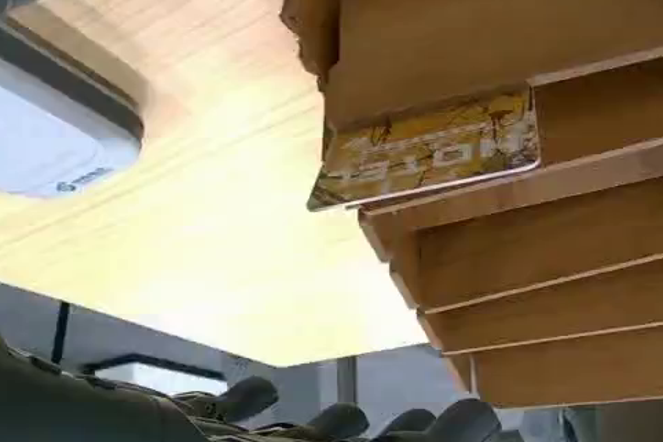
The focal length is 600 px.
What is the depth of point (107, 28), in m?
0.237
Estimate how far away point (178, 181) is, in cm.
33.8
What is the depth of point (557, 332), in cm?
21.7
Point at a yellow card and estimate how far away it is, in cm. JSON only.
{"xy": [427, 149], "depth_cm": 14.2}
